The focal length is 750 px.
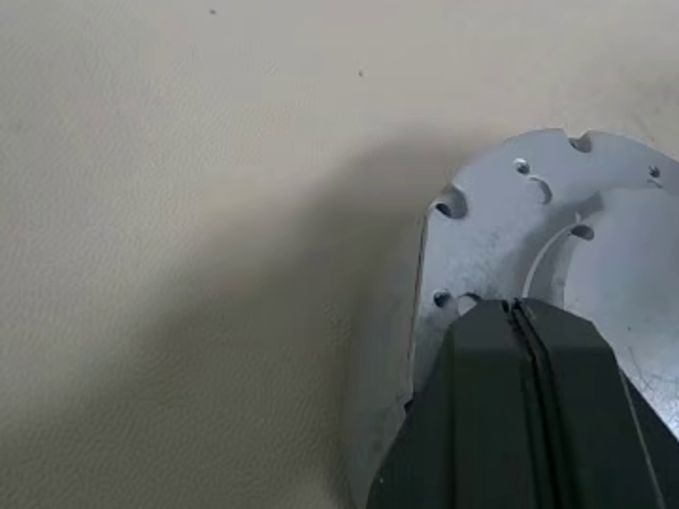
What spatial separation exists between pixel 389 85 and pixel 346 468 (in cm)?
8.1

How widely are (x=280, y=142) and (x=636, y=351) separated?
0.243ft

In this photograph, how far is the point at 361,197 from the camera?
0.143 meters

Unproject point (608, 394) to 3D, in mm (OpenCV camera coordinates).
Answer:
(25, 13, 67)

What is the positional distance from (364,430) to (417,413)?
0.120ft

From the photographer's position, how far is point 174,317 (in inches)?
4.69

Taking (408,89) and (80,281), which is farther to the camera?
(408,89)

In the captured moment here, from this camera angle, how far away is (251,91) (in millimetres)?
143

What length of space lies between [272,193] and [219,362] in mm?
33

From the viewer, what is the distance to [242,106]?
0.461 feet

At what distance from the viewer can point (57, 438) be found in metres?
0.107

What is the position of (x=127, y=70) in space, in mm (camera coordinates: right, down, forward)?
(-36, -32, 134)

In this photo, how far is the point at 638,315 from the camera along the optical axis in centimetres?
10.5

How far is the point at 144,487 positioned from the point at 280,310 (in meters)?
0.035

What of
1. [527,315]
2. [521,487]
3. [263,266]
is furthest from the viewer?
[263,266]

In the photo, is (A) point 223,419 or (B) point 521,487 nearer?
(B) point 521,487

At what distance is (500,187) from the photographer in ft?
0.373

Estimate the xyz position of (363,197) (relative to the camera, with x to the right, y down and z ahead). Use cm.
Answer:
(0.5, -1.1, 14.3)

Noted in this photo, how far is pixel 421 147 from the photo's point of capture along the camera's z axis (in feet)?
0.504

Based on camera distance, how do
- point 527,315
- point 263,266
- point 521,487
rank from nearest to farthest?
point 521,487 → point 527,315 → point 263,266

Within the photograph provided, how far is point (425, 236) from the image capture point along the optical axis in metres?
0.106

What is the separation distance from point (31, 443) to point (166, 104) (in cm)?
6.0

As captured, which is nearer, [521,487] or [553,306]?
[521,487]
